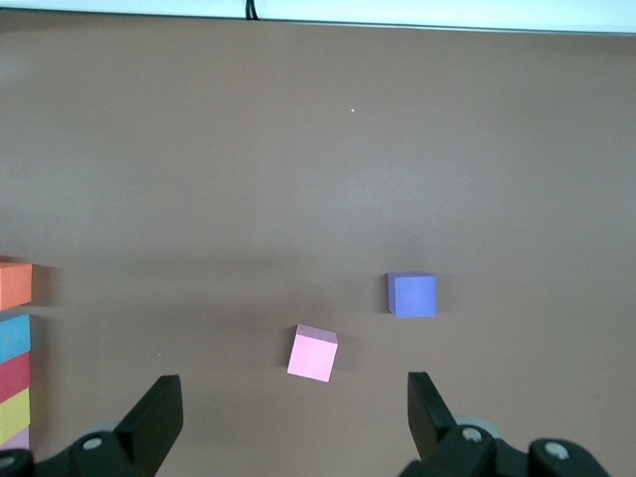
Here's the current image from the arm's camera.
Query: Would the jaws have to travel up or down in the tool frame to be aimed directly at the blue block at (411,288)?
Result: down
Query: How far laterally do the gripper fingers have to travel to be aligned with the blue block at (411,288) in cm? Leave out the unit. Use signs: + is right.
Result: 14.8
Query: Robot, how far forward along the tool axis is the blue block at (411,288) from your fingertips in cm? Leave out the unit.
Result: 39.1
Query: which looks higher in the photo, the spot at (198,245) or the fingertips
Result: the spot at (198,245)
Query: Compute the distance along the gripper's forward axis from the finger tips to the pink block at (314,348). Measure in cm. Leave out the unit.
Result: 39.0
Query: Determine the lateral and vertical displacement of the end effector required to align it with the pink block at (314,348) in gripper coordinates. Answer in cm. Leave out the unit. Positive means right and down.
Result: [0.6, 14.6]
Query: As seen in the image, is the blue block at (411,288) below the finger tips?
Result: no
